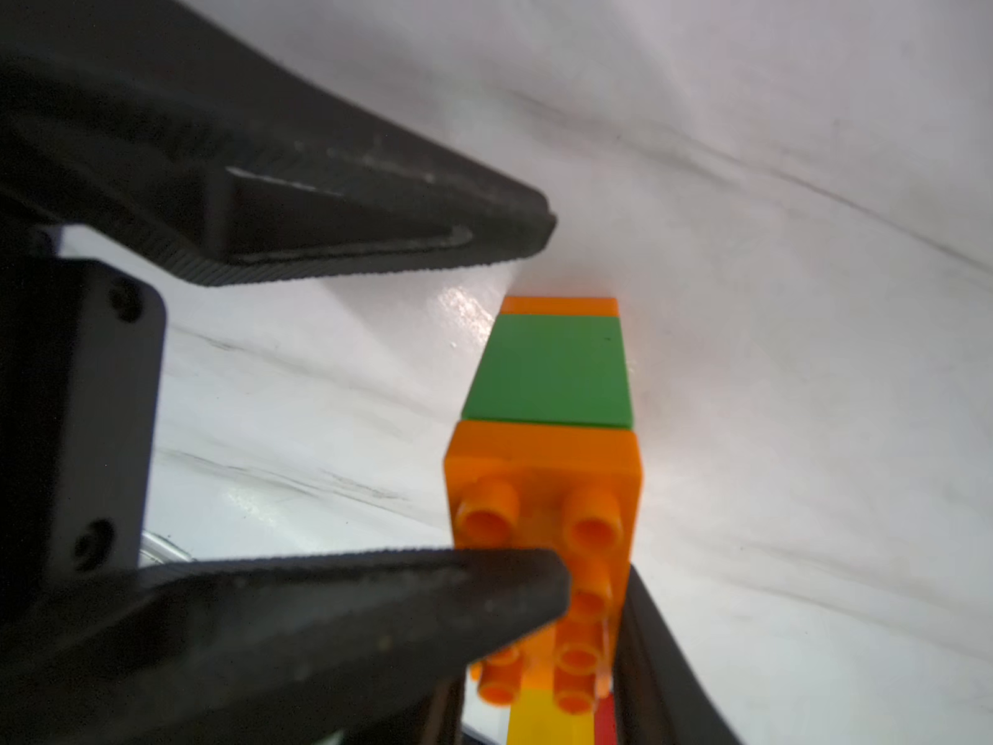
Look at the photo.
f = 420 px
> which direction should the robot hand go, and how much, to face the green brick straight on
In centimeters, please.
Right: 0.3 cm and up: 4.8 cm
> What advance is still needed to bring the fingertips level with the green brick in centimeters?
1.7 cm
